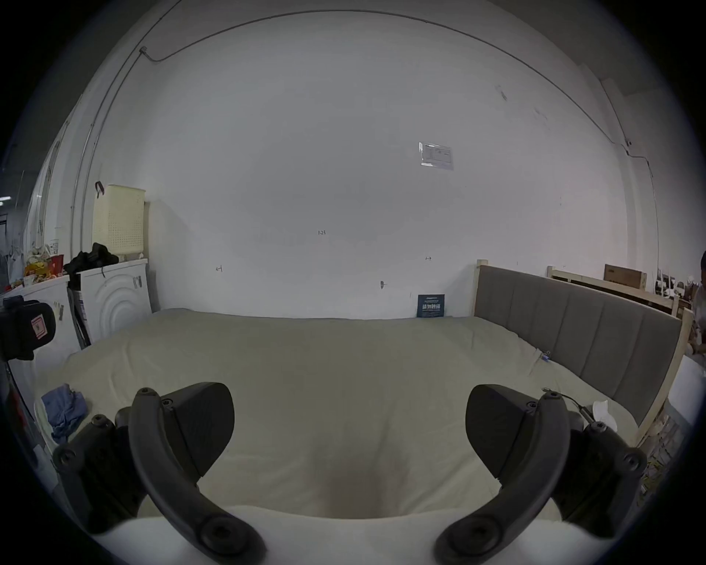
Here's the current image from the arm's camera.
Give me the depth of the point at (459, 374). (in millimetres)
Close to 557 millimetres.
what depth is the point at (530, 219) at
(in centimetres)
That's 112.9 centimetres.
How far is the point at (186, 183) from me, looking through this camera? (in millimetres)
The camera is 980 millimetres from the point at (186, 183).
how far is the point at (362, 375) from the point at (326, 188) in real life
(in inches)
36.7 inches or so.
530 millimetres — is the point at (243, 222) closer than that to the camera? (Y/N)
N
